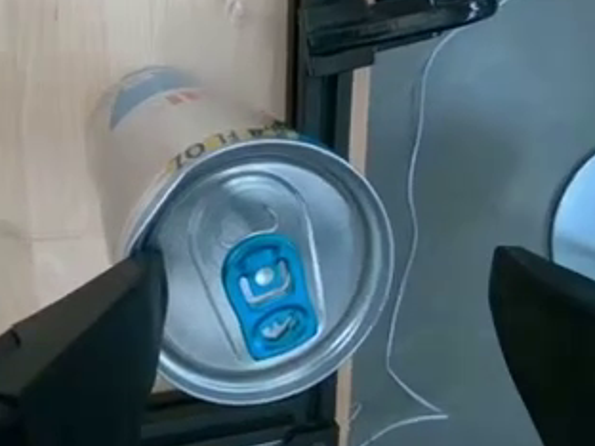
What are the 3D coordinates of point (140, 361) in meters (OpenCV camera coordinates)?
(-0.024, 0.020, 0.093)

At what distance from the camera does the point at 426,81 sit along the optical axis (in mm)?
1226

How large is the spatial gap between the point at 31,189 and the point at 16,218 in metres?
0.012

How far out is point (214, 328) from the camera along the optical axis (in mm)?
126

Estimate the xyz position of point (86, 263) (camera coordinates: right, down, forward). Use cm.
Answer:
(-8.4, 1.6, 24.5)

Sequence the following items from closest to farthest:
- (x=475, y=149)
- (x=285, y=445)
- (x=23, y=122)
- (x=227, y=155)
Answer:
1. (x=227, y=155)
2. (x=23, y=122)
3. (x=285, y=445)
4. (x=475, y=149)

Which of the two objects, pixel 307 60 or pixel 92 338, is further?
pixel 307 60

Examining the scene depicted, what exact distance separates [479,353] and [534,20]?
74.5cm

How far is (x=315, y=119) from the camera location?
245mm

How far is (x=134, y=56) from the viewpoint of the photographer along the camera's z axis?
0.228 meters

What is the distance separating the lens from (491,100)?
129.9 cm

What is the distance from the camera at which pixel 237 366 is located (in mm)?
130

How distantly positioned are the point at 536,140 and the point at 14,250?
131.4 cm

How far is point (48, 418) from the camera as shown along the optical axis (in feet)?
0.211

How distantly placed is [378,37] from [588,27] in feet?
4.287

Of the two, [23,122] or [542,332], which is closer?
[542,332]

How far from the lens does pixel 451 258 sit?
137.5cm

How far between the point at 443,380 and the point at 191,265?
1434 millimetres

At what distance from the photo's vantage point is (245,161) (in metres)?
0.121

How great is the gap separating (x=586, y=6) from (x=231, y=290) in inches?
56.39

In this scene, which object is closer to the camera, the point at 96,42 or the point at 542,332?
the point at 542,332

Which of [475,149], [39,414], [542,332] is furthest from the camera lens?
[475,149]

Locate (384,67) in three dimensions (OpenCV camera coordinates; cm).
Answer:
(16.2, -29.4, 118.2)
